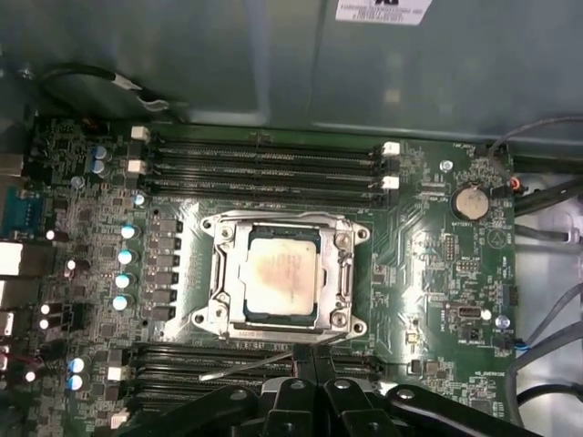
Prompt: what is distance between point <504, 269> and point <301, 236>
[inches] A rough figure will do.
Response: roughly 5 inches

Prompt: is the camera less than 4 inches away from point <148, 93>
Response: no

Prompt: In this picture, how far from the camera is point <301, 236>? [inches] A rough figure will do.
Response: roughly 8 inches

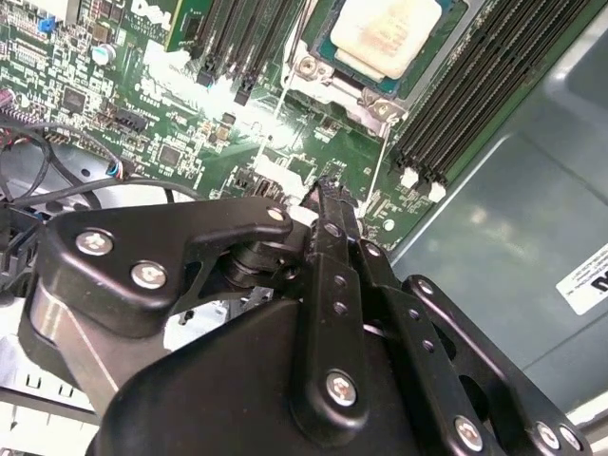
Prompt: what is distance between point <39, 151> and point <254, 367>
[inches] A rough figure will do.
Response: roughly 10 inches

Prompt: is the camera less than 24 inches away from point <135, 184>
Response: yes

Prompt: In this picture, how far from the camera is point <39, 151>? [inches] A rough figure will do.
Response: roughly 10 inches

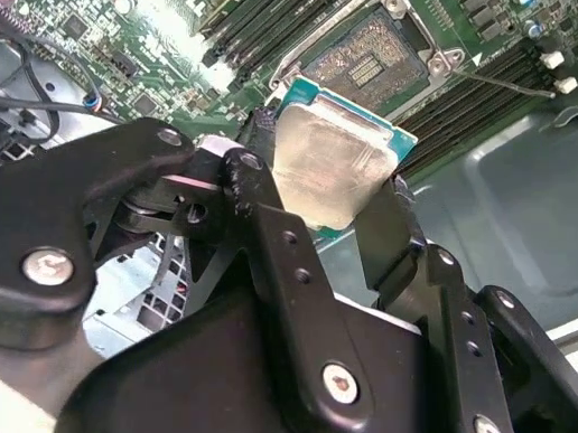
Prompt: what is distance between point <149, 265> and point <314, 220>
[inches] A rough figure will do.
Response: roughly 5 inches

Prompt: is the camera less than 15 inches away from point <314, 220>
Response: yes

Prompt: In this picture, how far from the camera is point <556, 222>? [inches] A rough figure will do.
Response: roughly 9 inches

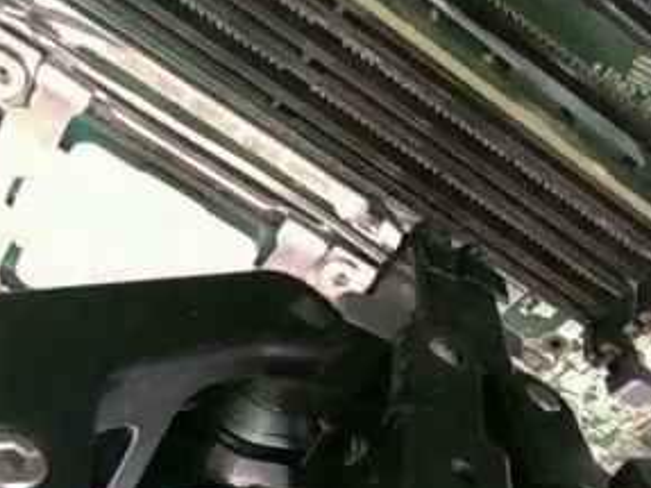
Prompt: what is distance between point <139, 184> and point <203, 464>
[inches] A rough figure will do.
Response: roughly 3 inches

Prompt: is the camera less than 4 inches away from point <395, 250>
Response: no

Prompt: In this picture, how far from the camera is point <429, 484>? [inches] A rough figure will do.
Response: roughly 3 inches

